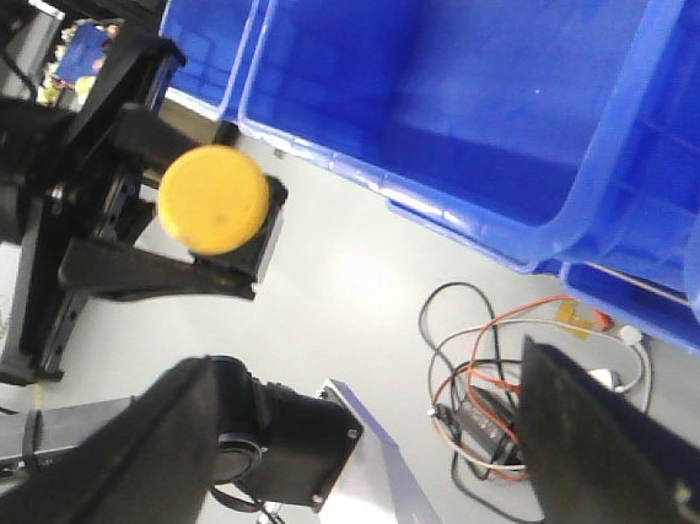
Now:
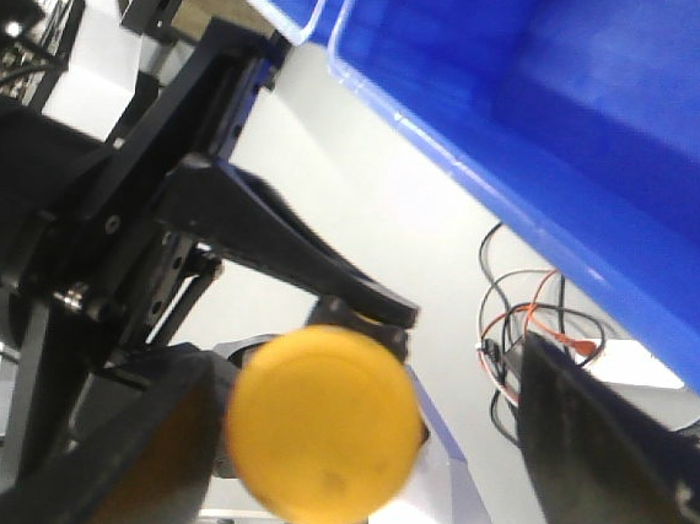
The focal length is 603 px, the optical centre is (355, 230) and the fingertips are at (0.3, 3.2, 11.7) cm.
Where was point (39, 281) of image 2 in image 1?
[36, 179]
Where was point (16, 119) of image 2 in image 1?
[15, 103]
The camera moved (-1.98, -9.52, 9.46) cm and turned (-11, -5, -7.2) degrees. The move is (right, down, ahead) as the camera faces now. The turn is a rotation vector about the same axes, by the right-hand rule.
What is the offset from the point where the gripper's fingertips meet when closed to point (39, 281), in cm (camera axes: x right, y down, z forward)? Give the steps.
Same point in image 1: (36, 179)
Lens distortion: small
Corrected for the turn = (36, 179) rotated by (11, 5, 7.2) degrees = (105, 27)
Shift in y = 27 - 281 = -254 px
Pixels from centre = 27 - 230 = -203 px
Depth = (focal length × move down - pixels from centre × move ahead) / shift = (603 × (-9.52) - (-203) × 9.46) / (-254) = (-5740.56 - (-1920.38)) / (-254) = -3820.18 / (-254) = 15.0 cm
Right of the camera = (x - centre x) × depth / focal length = (39 - 355) × 15.0 / 603 = -7.9 cm
Down from the camera = (y - centre y) × depth / focal length = (281 - 230) × 15.0 / 603 = 1.3 cm
From the fingertips = (right, down, depth) - fingertips = (-7.9, 1.3, 15.0) - (0.3, 3.2, 11.7) = (-8.2, -1.9, 3.3) cm
Would the fingertips close on that exact spot? no
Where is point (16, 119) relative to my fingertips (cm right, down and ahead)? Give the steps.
Same point in image 1: (15, 103)
Lens distortion: small
Corrected for the turn = (15, 103) rotated by (11, 5, 7.2) degrees = (87, -56)
Shift in y = -56 - 119 = -175 px
Pixels from centre = -56 - 230 = -286 px
Depth = (focal length × move down - pixels from centre × move ahead) / shift = (603 × (-9.52) - (-286) × 9.46) / (-175) = (-5740.56 - (-2705.56)) / (-175) = -3035 / (-175) = 17.3 cm
Right of the camera ≈ -9.6 cm
Down from the camera ≈ -3.1 cm
From the fingertips = (right, down, depth) - fingertips = (-9.6, -3.1, 17.3) - (0.3, 3.2, 11.7) = (-9.9, -6.3, 5.6) cm
Would the fingertips close on that exact spot? no
